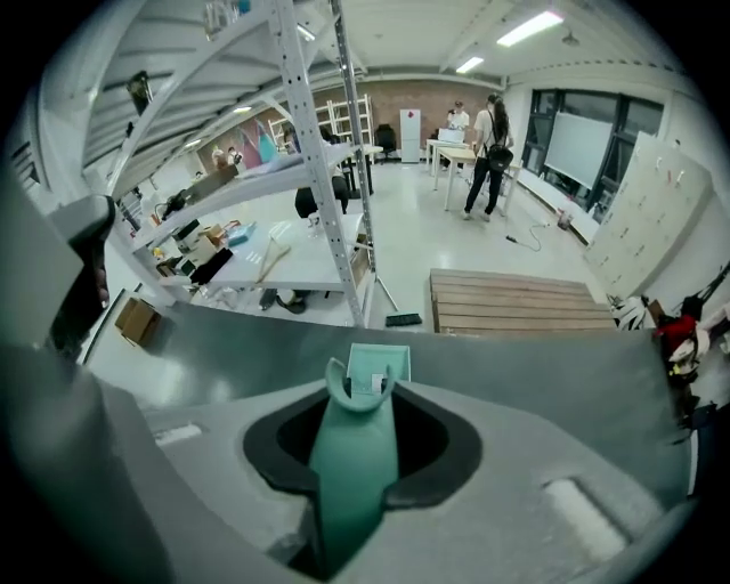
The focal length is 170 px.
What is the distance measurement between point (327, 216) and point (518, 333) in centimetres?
124.0

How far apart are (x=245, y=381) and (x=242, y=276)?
55.2cm

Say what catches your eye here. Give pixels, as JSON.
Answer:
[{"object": "teal handle", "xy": [350, 468]}, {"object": "pan", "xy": [376, 368]}]

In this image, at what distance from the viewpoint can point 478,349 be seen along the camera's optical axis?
70.5 centimetres

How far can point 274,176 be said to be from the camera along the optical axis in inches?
14.50

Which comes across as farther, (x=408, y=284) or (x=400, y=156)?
(x=400, y=156)

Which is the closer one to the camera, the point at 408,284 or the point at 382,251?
the point at 408,284

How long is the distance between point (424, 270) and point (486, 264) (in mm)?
671

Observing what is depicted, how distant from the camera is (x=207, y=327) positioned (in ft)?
3.247

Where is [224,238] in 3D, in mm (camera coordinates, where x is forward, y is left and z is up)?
(1057, 1075, 416)

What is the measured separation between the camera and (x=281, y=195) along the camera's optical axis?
312.3 cm

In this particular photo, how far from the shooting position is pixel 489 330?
91.9cm

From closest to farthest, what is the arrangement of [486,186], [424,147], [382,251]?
[382,251], [486,186], [424,147]

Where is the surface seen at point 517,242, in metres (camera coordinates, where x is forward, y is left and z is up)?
(1.678, -1.867, 0.636)

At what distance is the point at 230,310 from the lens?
1.158 metres

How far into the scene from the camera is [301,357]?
2.592 feet

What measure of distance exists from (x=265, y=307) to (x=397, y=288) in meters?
1.068

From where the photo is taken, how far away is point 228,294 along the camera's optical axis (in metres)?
1.248
